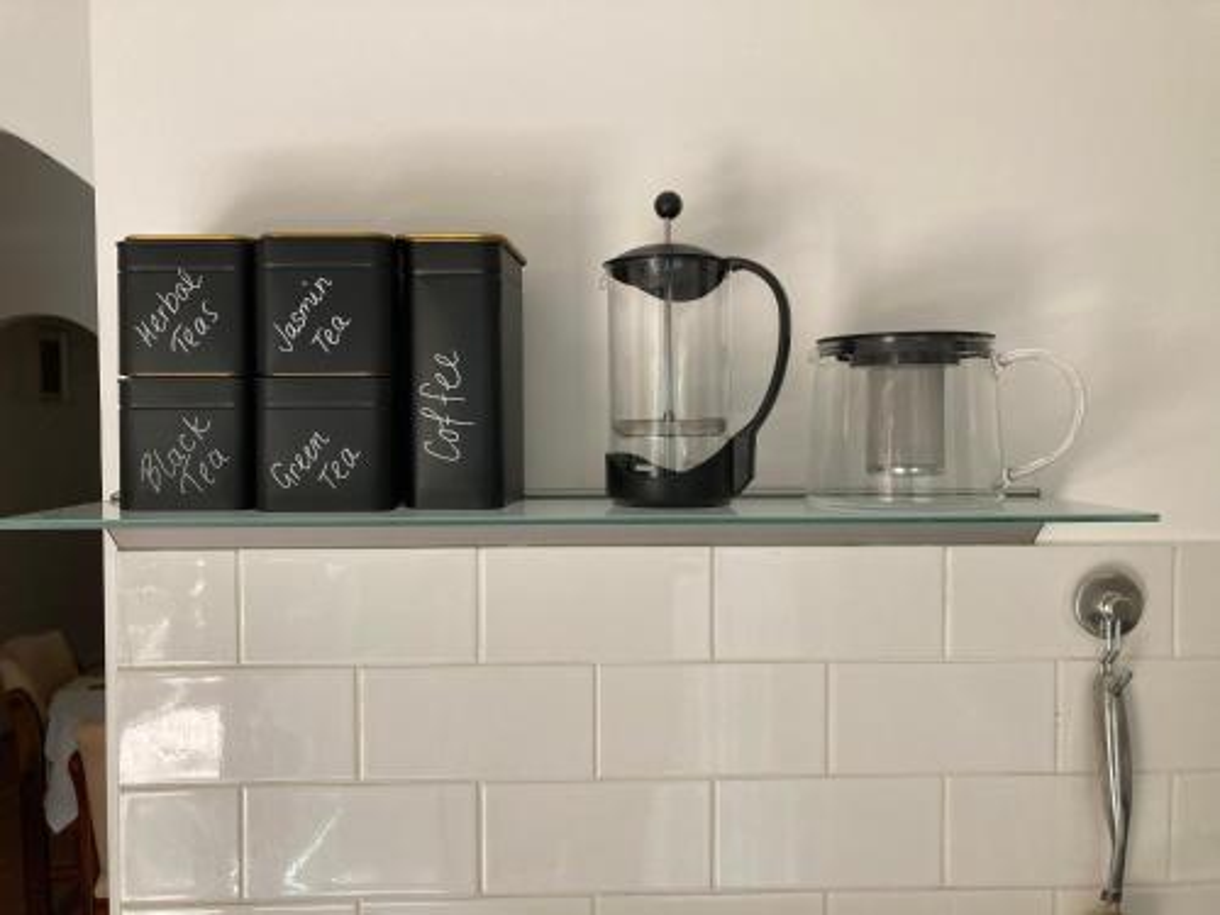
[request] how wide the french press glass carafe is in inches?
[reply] Probably around 4.8 inches.
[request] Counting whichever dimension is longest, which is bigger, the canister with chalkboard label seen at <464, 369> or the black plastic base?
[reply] my pick is the canister with chalkboard label
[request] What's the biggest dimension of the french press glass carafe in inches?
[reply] around 8.7 inches
